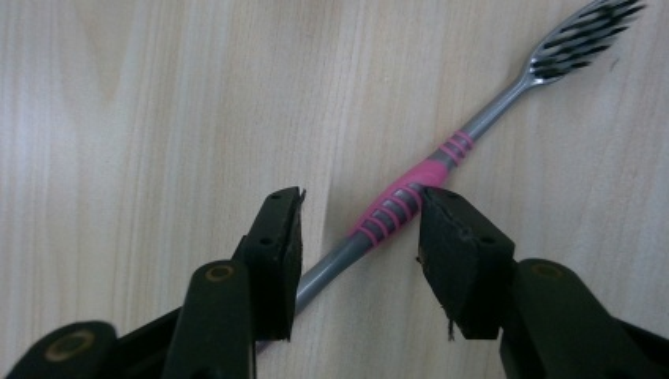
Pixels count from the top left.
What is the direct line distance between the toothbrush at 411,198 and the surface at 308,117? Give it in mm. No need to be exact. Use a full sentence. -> As the crow flies, the toothbrush at 411,198 to the surface at 308,117 is 48 millimetres.
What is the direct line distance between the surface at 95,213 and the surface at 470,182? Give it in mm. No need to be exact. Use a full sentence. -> As the crow flies, the surface at 95,213 to the surface at 470,182 is 157 millimetres.
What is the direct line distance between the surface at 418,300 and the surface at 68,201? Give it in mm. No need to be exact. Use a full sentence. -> As the crow flies, the surface at 418,300 to the surface at 68,201 is 157 millimetres.
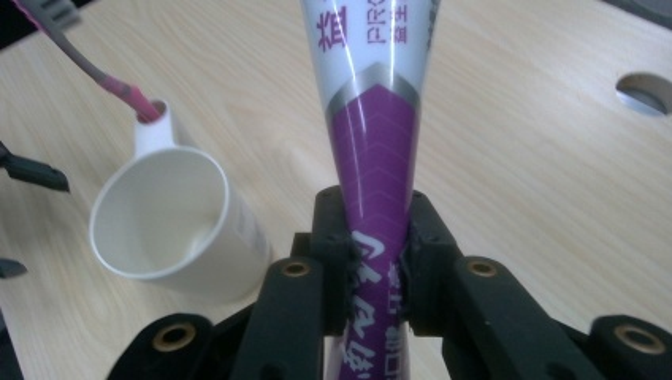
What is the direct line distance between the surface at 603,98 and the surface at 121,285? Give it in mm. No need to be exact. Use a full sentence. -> As the crow flies, the surface at 603,98 to the surface at 121,285 is 440 millimetres.
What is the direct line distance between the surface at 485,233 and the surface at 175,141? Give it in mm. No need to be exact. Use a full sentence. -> As the crow flies, the surface at 485,233 to the surface at 175,141 is 228 millimetres.
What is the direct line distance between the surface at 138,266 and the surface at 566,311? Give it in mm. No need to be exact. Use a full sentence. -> As the crow flies, the surface at 138,266 to the surface at 566,311 is 273 millimetres.
